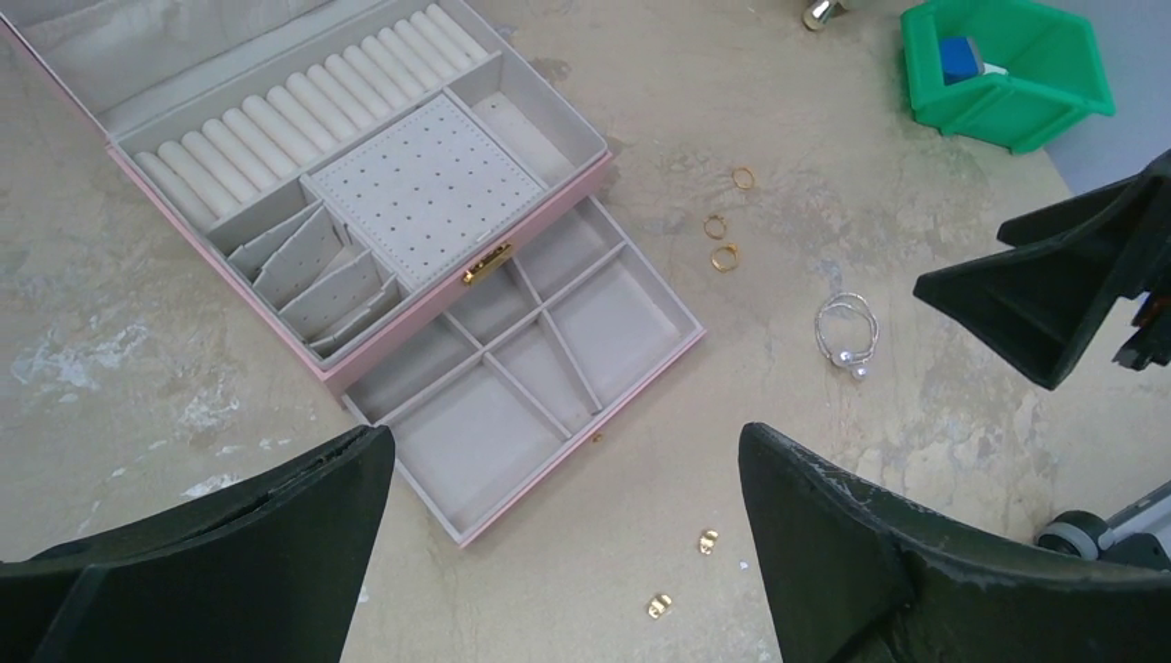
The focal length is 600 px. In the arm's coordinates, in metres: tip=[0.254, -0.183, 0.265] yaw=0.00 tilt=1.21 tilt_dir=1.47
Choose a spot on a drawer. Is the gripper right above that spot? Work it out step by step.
Drawer: pixel (501, 386)
Going straight down, the gripper lands at: (485, 512)
Error right in the image ≈ 0.007 m
Error up in the image ≈ 0.083 m
Image right, in the arm's axes = (cos(yaw), sin(yaw)) = (cos(0.00), sin(0.00)) = (1.000, 0.000)
Image up, in the arm's axes = (-sin(yaw), cos(yaw)) = (0.000, 1.000)
Move = error right × image right + error up × image up = 0.007 × (1.000, 0.000) + 0.083 × (0.000, 1.000) = (0.007, 0.083) m
Goal = tip + move = (0.254, -0.183) + (0.007, 0.083) = (0.261, -0.100) m
Distance to move = √(0.007² + 0.083²) = 0.083 m
Lined up (within 0.02 m)? 0.083 ≥ 0.02, so no
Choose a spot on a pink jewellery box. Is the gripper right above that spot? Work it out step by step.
Pink jewellery box: pixel (347, 141)
Going straight down, the gripper lands at: (485, 512)
Error right in the image ≈ -0.099 m
Error up in the image ≈ 0.203 m
Image right, in the arm's axes = (cos(yaw), sin(yaw)) = (cos(0.00), sin(0.00)) = (1.000, 0.000)
Image up, in the arm's axes = (-sin(yaw), cos(yaw)) = (0.000, 1.000)
Move = error right × image right + error up × image up = -0.099 × (1.000, 0.000) + 0.203 × (0.000, 1.000) = (-0.099, 0.203) m
Goal = tip + move = (0.254, -0.183) + (-0.099, 0.203) = (0.155, 0.020) m
Distance to move = √((-0.099)² + 0.203²) = 0.226 m
Lined up (within 0.02 m)? 0.226 ≥ 0.02, so no
